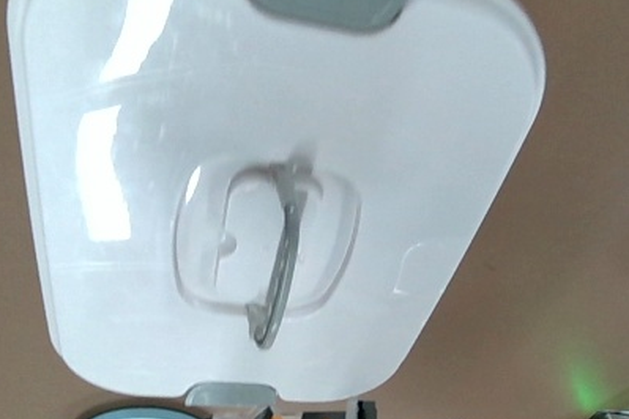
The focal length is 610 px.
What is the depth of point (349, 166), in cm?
30.9
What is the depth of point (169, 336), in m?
0.39
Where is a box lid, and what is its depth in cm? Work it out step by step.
Pixel: (260, 118)
Edge pixels: (18, 115), (478, 227)
Span in pixels = √((478 - 18)² + (227 - 115)²) = 473 px
Real span ≈ 24.0 cm
Distance from the camera = focal length × real span / span in pixels = 610 × 24.0 / 473 = 31.0 cm
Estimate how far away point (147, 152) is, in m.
0.29
